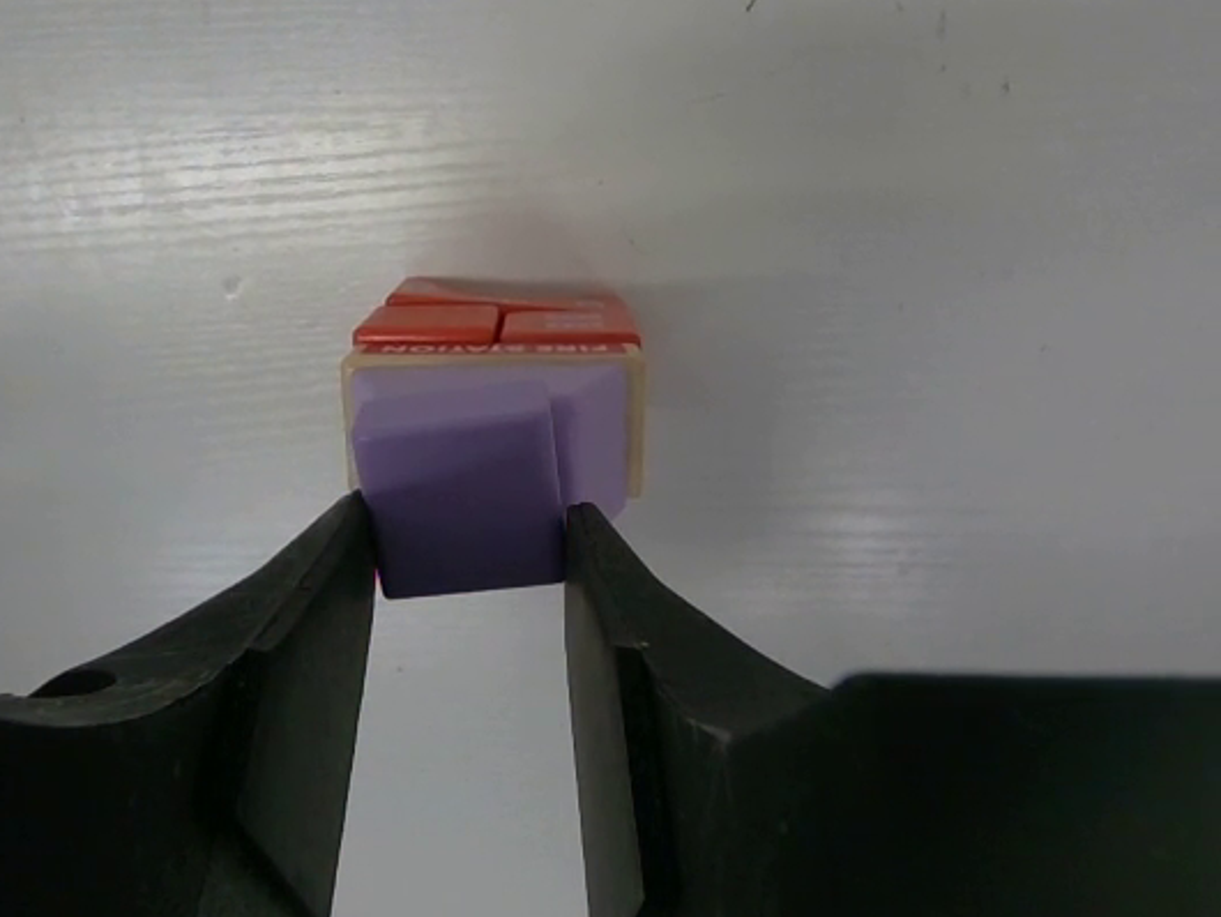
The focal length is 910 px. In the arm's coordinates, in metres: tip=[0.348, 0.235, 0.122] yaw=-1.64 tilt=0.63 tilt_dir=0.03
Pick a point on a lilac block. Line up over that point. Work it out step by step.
Lilac block: at (454, 459)
Going straight down, the gripper lands at: (468, 521)
Offset right in the picture ≈ -0.002 m
Offset up in the picture ≈ 0.013 m
Picture right, in the arm's axes = (cos(yaw), sin(yaw)) = (cos(-1.64), sin(-1.64)) = (-0.069, -0.998)
Picture up, in the arm's axes = (-sin(yaw), cos(yaw)) = (0.998, -0.069)
Move = offset right · picture right + offset up · picture up = -0.002 · (-0.069, -0.998) + 0.013 · (0.998, -0.069) = (0.013, 0.001) m
Target = tip + move = (0.348, 0.235) + (0.013, 0.001) = (0.361, 0.236) m
Length of the move = √(0.013² + 0.001²) = 0.013 m
Lined up already (within 0.02 m)? 0.013 < 0.02, so yes
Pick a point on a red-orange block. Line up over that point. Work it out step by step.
Red-orange block: at (471, 326)
Going straight down, the gripper lands at: (468, 521)
Offset right in the picture ≈ -0.006 m
Offset up in the picture ≈ 0.025 m
Picture right, in the arm's axes = (cos(yaw), sin(yaw)) = (cos(-1.64), sin(-1.64)) = (-0.069, -0.998)
Picture up, in the arm's axes = (-sin(yaw), cos(yaw)) = (0.998, -0.069)
Move = offset right · picture right + offset up · picture up = -0.006 · (-0.069, -0.998) + 0.025 · (0.998, -0.069) = (0.025, 0.004) m
Target = tip + move = (0.348, 0.235) + (0.025, 0.004) = (0.373, 0.239) m
Length of the move = √(0.025² + 0.004²) = 0.025 m
Lined up already (within 0.02 m)? 0.025 ≥ 0.02, so no
